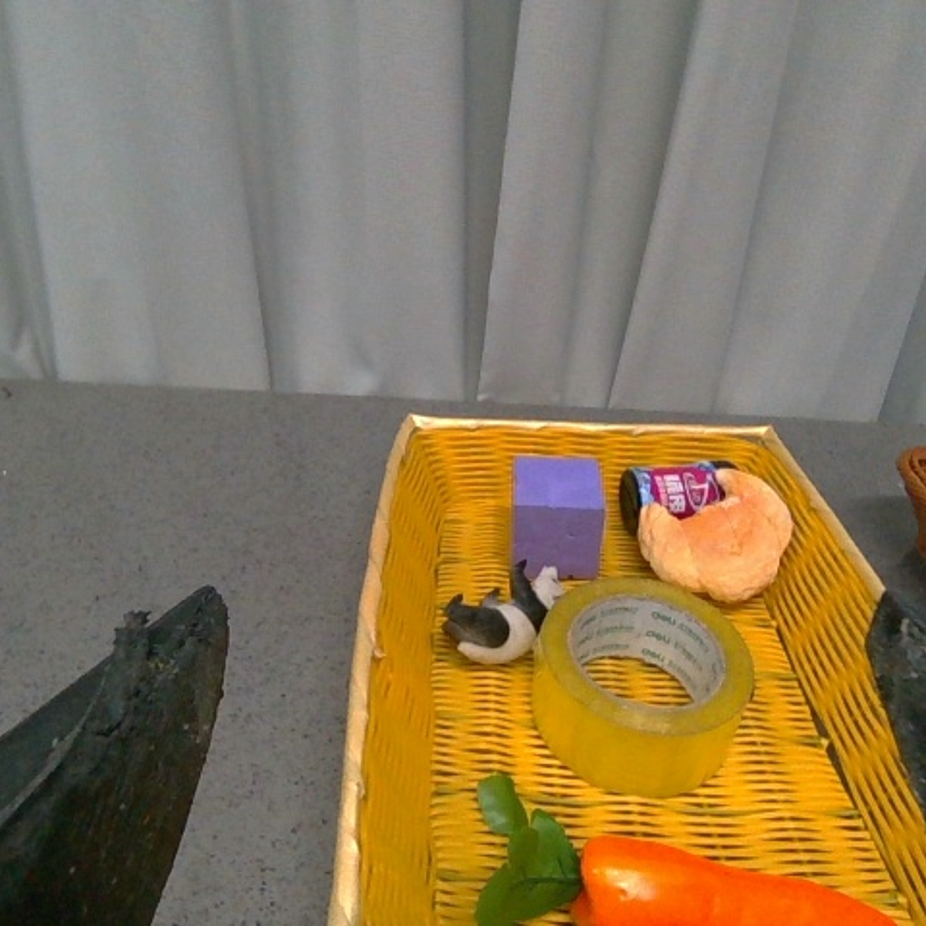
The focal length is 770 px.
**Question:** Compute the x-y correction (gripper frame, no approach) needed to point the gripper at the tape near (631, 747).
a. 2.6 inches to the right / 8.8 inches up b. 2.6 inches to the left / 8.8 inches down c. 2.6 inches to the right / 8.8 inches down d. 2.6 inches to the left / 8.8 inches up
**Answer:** c

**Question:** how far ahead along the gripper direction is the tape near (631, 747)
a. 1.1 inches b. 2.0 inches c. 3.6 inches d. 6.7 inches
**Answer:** d

